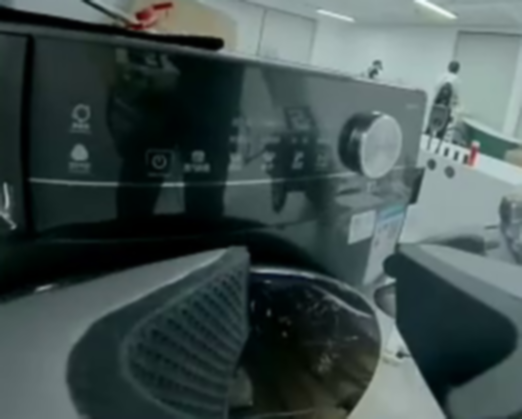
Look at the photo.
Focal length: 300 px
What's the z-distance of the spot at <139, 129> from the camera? Depth: 19.5 centimeters.
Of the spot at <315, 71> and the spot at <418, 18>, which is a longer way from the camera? The spot at <418, 18> is further.
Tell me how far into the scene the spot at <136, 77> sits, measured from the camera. Its depth is about 17.9 centimeters.
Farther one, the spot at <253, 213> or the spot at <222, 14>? The spot at <222, 14> sits farther back.
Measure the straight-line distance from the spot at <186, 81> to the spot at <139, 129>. They're about 4.5 centimeters apart.
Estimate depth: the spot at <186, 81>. 19.2 centimeters, roughly.
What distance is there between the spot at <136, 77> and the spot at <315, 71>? It's about 13.7 centimeters.
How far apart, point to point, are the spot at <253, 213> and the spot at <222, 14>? About 157.3 centimeters apart.
